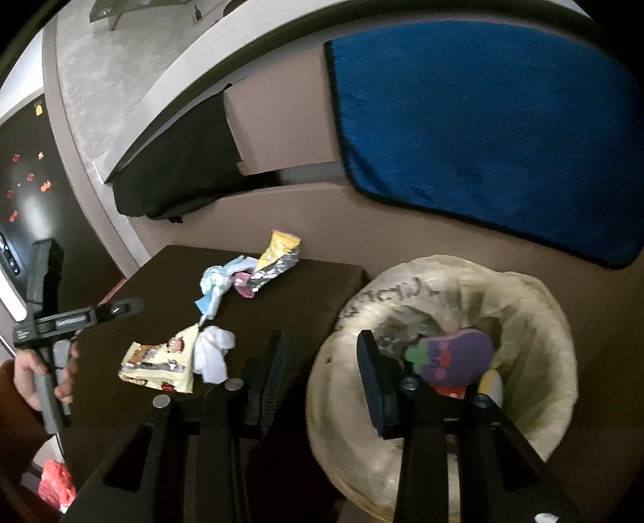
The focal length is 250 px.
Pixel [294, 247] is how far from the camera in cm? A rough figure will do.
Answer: 34 cm
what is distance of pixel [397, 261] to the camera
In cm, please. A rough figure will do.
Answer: 29 cm
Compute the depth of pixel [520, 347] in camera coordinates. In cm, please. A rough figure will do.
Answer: 19 cm
